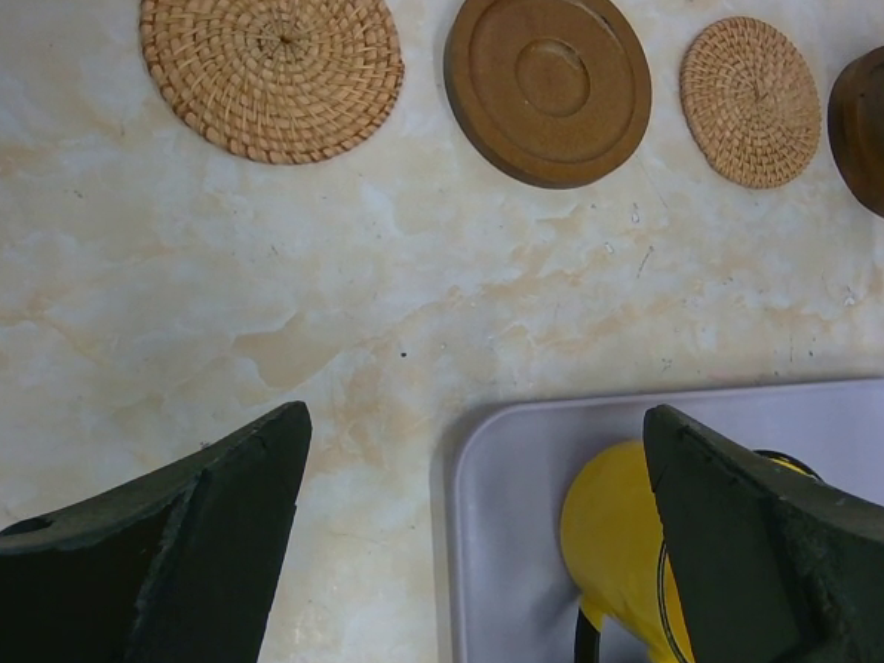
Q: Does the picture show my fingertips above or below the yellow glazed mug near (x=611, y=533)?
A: In the picture, the fingertips are above the yellow glazed mug near (x=611, y=533).
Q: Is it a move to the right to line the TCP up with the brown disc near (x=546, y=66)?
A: Yes.
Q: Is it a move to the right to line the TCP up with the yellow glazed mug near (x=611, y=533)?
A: Yes.
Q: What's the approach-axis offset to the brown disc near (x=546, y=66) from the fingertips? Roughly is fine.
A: Still 8in.
